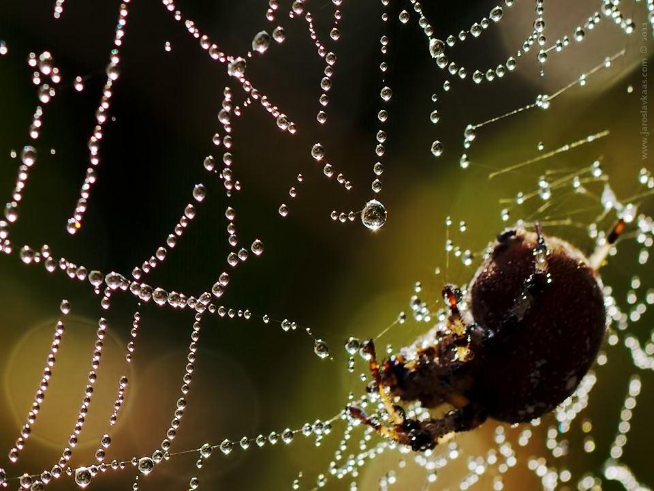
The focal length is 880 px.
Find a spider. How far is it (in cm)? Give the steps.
Pixel: (499, 340)
Opposite edges: (383, 434), (624, 226)
Size in pixels = √((624 - 383)² + (434 - 226)²) = 318 px
Real size ≈ 1.5 cm
Distance = focal length × real size / size in pixels = 880 × 1.5 / 318 = 4.2 cm
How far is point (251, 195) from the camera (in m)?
0.050
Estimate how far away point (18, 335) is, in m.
0.047
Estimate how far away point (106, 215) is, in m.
0.044
